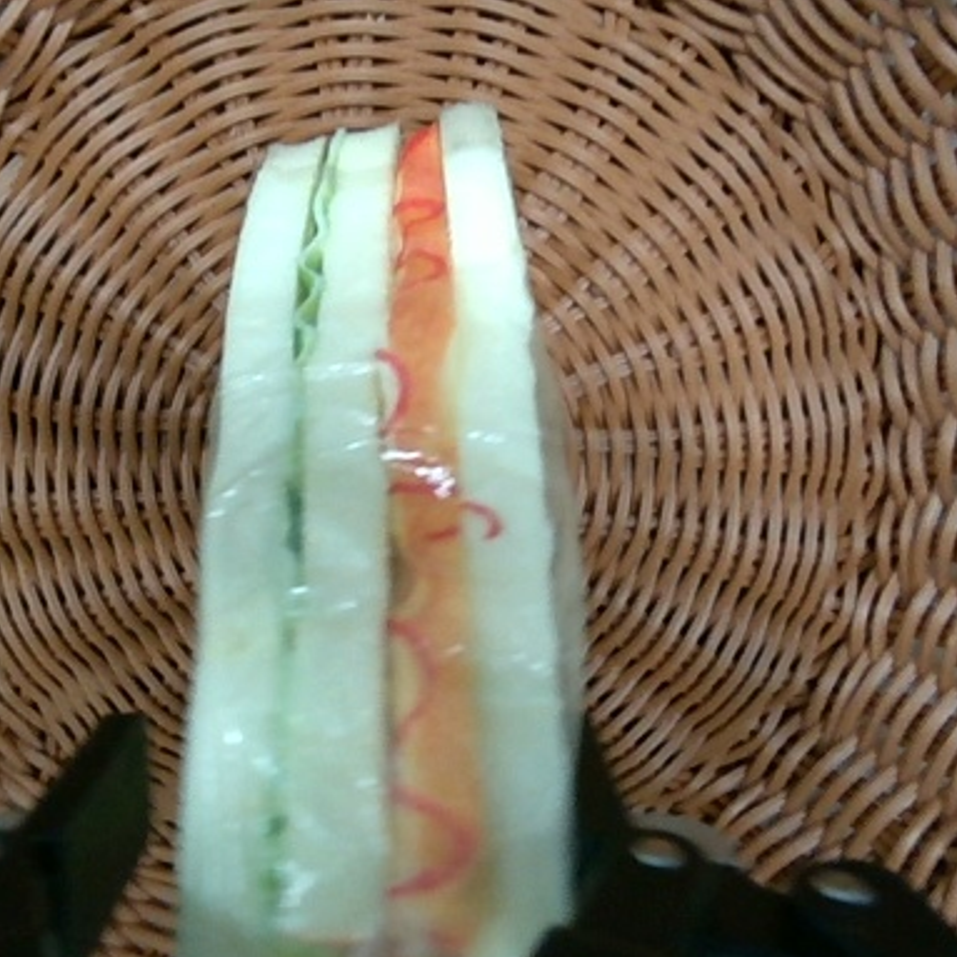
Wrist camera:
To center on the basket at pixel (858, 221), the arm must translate right.
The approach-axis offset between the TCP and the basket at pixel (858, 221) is 2.1 in.
